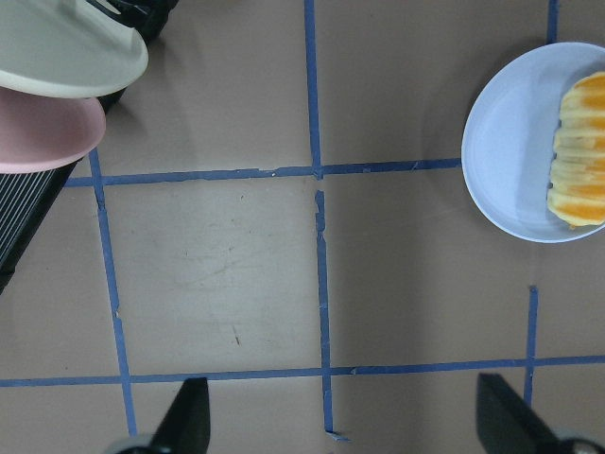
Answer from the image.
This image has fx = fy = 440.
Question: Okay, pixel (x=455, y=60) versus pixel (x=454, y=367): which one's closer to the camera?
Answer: Pixel (x=455, y=60).

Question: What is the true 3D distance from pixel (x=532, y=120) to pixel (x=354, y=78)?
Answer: About 19.0 centimetres.

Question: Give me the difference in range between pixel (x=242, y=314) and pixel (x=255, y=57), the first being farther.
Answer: About 7.0 centimetres.

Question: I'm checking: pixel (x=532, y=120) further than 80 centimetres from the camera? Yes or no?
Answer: No.

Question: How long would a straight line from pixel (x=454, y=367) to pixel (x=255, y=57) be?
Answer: About 42.1 centimetres.

